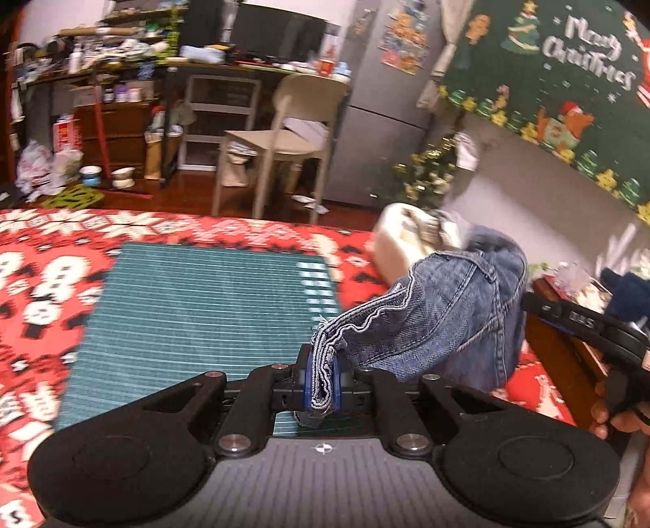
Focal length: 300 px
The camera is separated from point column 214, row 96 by 61 inches.
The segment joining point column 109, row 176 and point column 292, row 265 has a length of 66 inches.
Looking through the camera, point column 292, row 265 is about 16 inches away.
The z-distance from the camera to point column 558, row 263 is 36 inches.
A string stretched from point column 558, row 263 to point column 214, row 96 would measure 80 inches.
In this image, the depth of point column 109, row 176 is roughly 54 inches.
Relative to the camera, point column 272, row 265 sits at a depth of 16 inches.
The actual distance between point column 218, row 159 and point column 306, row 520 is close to 81 inches.
